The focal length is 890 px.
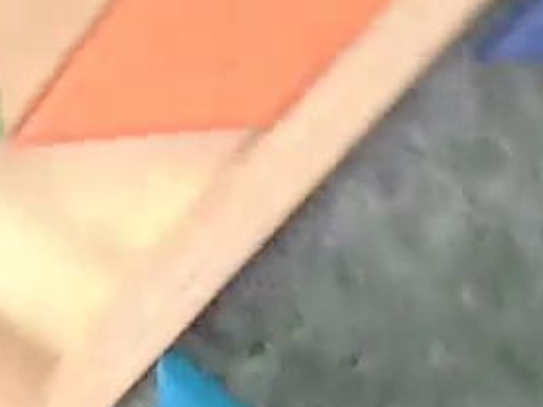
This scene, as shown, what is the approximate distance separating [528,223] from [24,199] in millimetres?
79

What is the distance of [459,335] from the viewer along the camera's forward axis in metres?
0.151

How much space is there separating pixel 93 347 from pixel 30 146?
0.106 ft

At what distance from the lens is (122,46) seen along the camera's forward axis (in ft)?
0.396

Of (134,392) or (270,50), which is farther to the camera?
(134,392)

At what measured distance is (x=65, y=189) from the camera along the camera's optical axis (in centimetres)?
13.4

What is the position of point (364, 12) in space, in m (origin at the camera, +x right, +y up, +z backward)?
(0.012, 0.025, -0.123)

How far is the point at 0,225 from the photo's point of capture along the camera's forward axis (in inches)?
5.30

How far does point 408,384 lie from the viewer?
153mm

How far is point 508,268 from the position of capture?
0.485ft

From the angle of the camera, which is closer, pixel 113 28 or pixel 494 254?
pixel 113 28

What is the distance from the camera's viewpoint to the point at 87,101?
12.3 cm

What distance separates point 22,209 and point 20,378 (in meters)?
0.027

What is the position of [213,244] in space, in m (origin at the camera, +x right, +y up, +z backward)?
(-0.008, -0.006, -0.130)

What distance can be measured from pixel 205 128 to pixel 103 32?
0.062 feet

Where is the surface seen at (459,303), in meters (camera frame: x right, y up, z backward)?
(0.031, -0.017, -0.149)

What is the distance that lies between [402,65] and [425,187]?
2.5 cm

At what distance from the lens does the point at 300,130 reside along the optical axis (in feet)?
0.414

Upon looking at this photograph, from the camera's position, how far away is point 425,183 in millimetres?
143

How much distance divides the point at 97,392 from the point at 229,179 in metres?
0.039
